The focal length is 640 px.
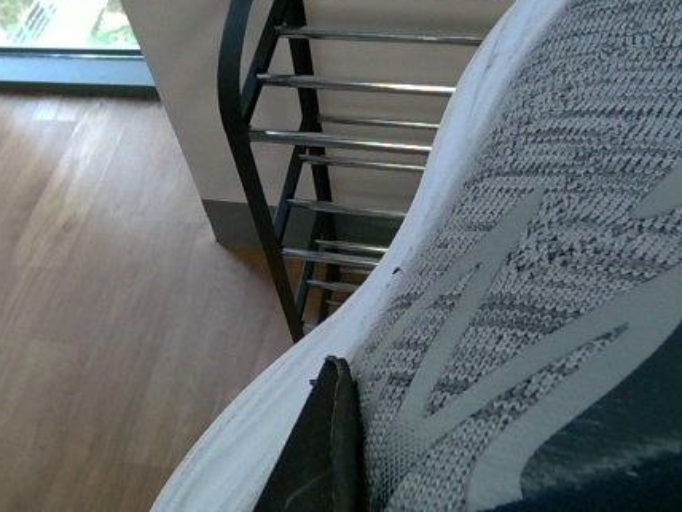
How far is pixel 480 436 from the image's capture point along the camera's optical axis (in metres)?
0.069

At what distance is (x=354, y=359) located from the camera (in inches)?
3.95

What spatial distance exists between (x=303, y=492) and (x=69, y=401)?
0.884 meters

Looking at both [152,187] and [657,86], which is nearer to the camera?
[657,86]

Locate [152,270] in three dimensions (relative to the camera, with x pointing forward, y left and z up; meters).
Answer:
(0.962, 0.290, -0.022)

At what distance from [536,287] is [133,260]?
96.0 centimetres

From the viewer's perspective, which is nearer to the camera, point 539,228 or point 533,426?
point 533,426

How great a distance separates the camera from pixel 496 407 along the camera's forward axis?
2.77 inches

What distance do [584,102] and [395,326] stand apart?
0.156 ft

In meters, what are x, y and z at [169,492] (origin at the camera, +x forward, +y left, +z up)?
(0.124, 0.034, -0.046)

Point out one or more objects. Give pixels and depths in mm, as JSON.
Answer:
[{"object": "held shoe", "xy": [585, 249], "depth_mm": 81}]

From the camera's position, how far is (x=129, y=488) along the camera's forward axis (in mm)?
784

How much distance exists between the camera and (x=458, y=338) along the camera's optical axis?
8.2 centimetres

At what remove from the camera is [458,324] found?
3.32 inches

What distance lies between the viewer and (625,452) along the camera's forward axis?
2.28 inches

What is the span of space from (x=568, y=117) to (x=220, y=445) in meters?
0.085

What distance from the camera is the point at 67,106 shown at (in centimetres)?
118.9

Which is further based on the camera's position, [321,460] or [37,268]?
[37,268]
